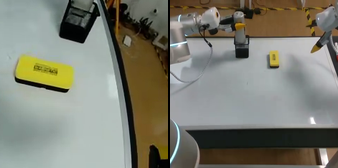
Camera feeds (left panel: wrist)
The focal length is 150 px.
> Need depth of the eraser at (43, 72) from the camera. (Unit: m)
0.283 metres.
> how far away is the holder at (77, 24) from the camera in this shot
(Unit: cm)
35.6 centimetres.
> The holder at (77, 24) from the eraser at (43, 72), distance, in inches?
6.3 inches.
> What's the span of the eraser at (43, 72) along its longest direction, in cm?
11.1 centimetres.
